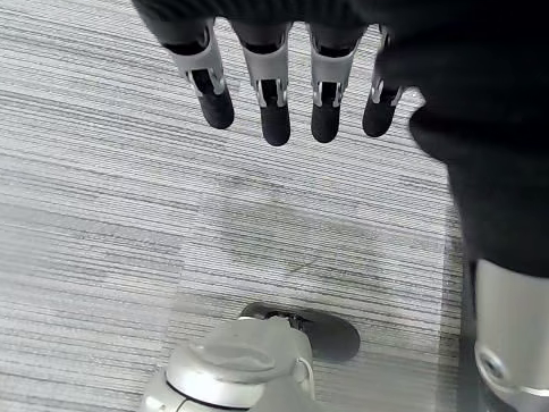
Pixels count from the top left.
the spot at (x=7, y=352) distance from viewpoint (mm) = 521
estimated 3D distance, the spot at (x=387, y=373) to the spot at (x=537, y=387) (mm) = 494
distance from camera to the spot at (x=24, y=135) (mm) = 574
